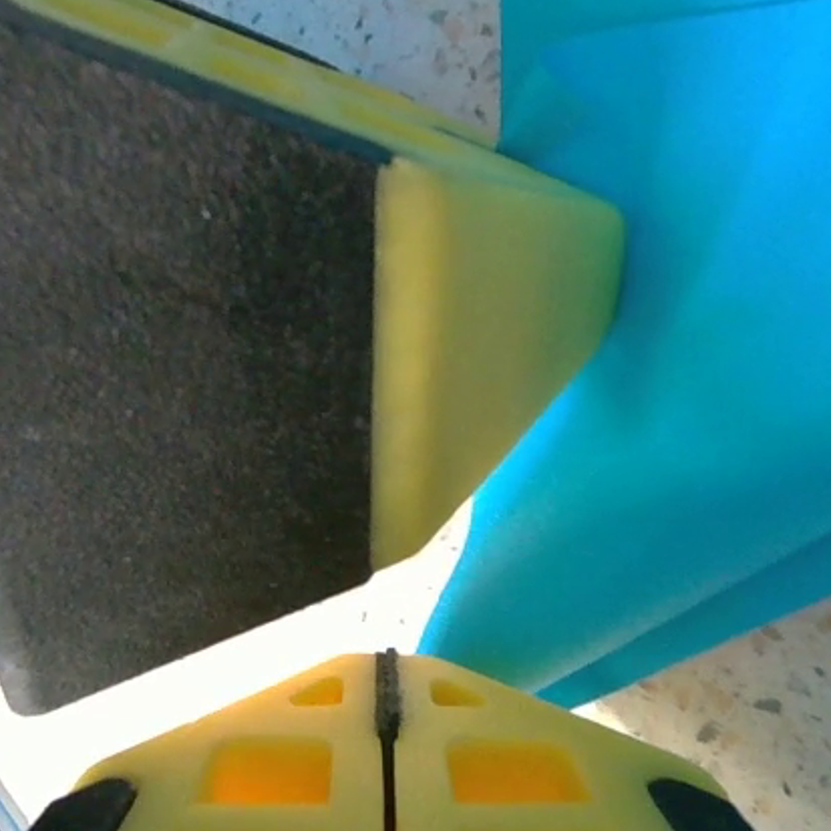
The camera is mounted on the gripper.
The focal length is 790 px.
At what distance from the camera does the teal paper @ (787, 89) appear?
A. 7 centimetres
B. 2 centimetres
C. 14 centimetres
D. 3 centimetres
A
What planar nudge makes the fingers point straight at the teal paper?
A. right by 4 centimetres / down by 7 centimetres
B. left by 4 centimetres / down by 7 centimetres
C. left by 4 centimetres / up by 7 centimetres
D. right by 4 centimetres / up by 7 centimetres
D
